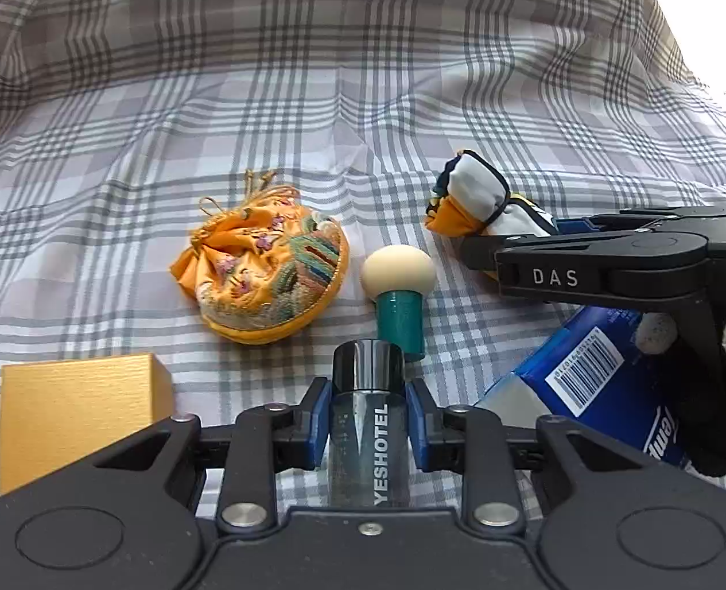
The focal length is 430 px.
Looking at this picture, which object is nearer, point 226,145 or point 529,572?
point 529,572

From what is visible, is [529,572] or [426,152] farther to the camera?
[426,152]

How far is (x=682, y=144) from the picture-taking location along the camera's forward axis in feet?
1.276

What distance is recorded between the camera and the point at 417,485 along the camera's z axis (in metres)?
0.185

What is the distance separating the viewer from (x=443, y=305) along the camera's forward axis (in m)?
0.241

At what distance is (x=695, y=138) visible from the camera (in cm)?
38.8

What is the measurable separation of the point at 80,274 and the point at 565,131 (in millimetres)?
422

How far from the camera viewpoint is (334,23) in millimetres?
342

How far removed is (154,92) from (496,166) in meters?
0.304

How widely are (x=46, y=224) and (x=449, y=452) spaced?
11.52 inches

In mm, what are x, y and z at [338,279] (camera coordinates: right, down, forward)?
(-11, -7, 199)

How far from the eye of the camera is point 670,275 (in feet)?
0.366

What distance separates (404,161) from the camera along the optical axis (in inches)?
11.88

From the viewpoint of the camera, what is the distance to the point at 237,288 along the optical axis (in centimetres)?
18.2

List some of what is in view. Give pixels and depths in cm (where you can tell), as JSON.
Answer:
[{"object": "teal handle", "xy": [400, 321], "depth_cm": 20.5}, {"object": "gold box", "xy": [76, 414], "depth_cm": 14.9}, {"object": "small clear bottle", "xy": [369, 431]}, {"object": "orange embroidered pouch", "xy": [266, 274], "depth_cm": 18.5}, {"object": "plaid bedspread", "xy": [311, 87], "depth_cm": 34.0}, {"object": "blue tissue pack", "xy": [593, 385], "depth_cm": 15.8}]

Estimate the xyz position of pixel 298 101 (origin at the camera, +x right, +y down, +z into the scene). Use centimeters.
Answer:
(-5.4, -16.0, 32.7)

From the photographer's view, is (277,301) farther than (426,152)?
No

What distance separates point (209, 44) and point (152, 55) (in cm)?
5.7
